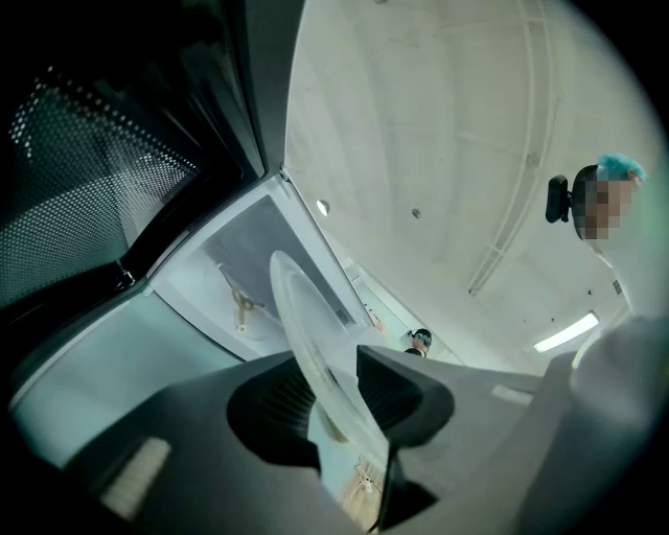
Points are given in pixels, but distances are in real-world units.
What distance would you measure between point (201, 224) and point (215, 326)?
6.16 inches

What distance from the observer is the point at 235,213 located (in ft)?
0.523

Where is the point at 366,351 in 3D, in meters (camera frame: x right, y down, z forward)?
(0.020, 0.056, 0.098)

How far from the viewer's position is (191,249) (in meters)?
0.148

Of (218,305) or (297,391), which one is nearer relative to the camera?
(297,391)

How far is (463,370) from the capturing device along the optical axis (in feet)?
0.188

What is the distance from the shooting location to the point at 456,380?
0.167 feet

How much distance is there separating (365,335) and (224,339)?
26.5 cm

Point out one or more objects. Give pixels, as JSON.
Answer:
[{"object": "roller ring", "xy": [243, 303]}]

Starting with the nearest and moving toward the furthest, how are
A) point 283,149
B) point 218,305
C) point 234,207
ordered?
point 283,149, point 234,207, point 218,305

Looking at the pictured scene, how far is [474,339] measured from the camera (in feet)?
7.365

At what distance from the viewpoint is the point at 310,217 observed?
196 mm

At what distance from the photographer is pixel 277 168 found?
5.19 inches

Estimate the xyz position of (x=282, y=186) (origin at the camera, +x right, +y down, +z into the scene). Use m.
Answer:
(-0.062, -0.096, 0.168)

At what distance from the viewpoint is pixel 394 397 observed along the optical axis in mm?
70

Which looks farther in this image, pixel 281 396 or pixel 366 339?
pixel 366 339

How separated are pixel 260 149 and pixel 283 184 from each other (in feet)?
0.294

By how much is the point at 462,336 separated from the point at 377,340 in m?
3.249
